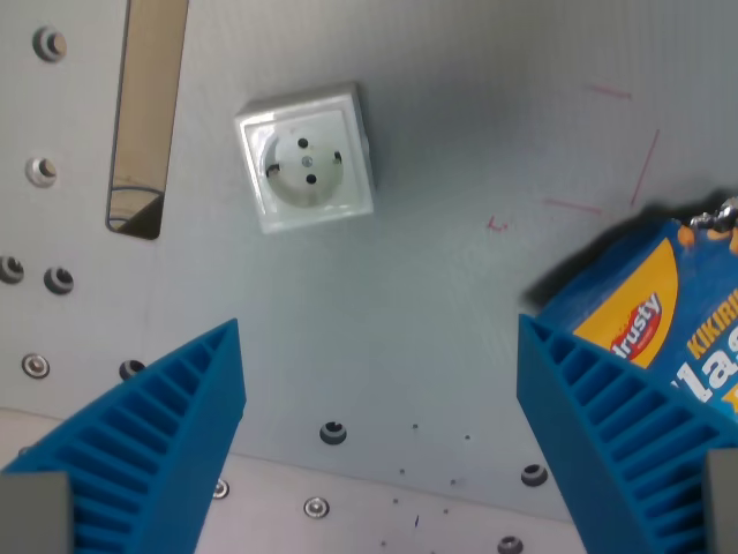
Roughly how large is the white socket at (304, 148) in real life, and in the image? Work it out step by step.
Real span ≈ 6.5 cm
Edge pixels: (294, 97), (319, 222)
Apparent span = sqrt((319 - 294)^2 + (222 - 97)^2) = 127 px
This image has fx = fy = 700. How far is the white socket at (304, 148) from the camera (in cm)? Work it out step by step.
Distance = focal length * real span / apparent span = 700 * 6.5 / 127 = 35.8 cm
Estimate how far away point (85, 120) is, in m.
0.396
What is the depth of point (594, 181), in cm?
41.0
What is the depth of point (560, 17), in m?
0.376
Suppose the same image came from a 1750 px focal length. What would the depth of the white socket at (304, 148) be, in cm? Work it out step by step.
Distance = focal length * real span / apparent span = 1750 * 6.5 / 127 = 89.6 cm
